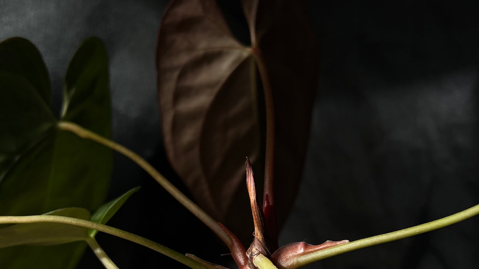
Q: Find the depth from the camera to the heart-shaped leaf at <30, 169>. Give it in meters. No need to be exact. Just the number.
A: 0.25
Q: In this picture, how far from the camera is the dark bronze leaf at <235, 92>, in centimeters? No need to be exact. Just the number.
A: 26
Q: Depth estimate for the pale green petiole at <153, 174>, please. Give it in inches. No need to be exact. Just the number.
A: 9
